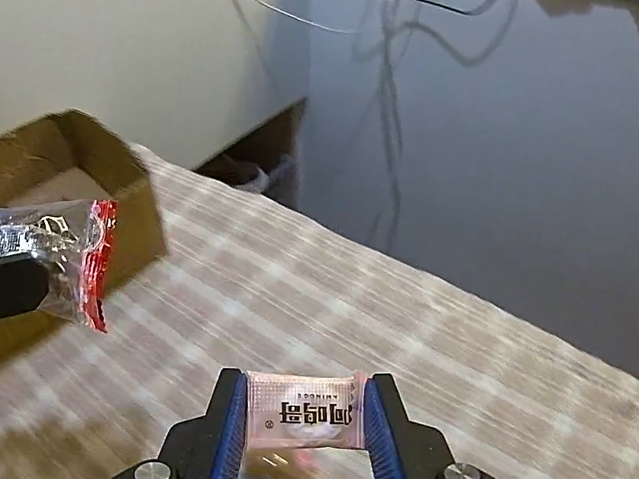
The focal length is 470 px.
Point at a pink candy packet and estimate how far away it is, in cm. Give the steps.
Pixel: (290, 412)
Opposite edges: (305, 447), (306, 376)
Apparent size = sqrt((306 - 305)^2 + (447 - 376)^2) = 71 px
Physical size: about 2.0 cm
Distance = focal length * physical size / apparent size = 470 * 2.0 / 71 = 13.2 cm
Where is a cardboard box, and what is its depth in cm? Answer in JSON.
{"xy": [61, 157], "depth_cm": 37.3}
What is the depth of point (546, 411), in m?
0.23
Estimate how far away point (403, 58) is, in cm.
62.0
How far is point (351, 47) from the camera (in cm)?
66.0
